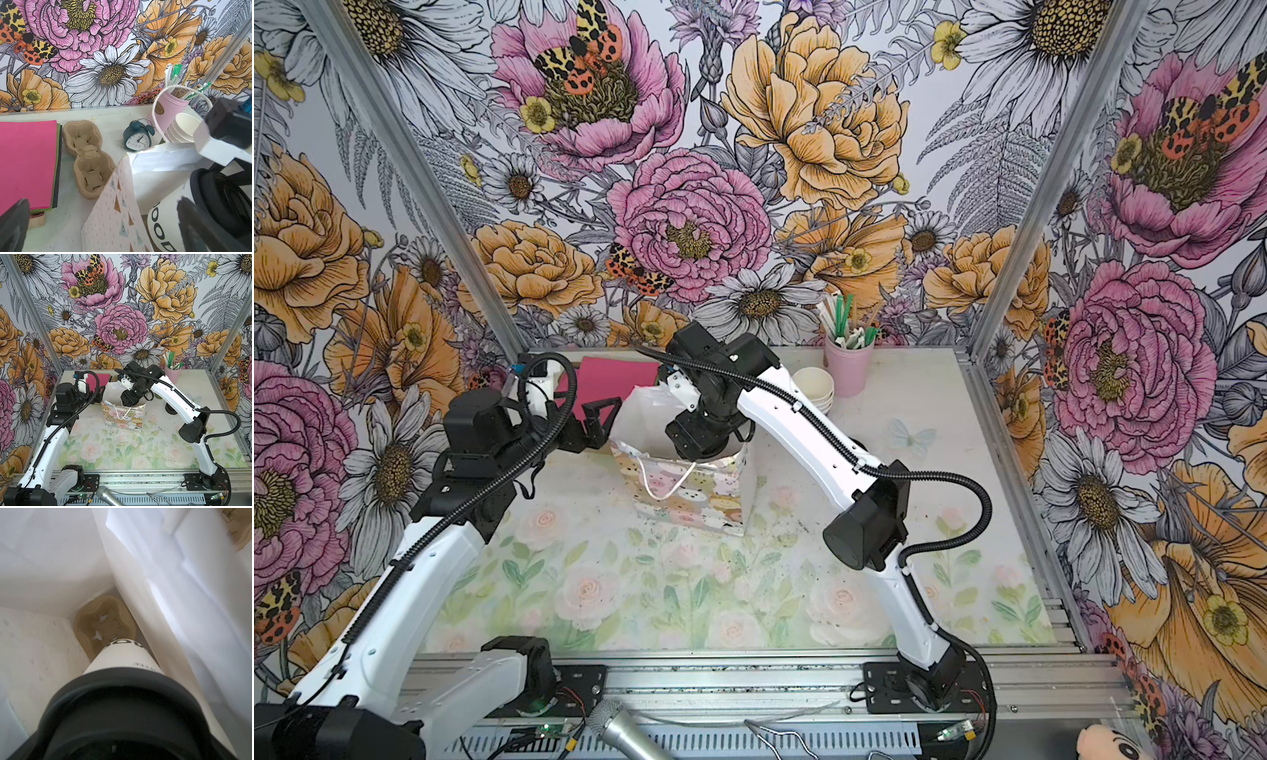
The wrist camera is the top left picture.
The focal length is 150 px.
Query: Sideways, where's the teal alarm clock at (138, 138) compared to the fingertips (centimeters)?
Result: Probably 11.4 cm right.
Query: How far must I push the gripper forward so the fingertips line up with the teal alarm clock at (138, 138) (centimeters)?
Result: About 34.7 cm, forward only.
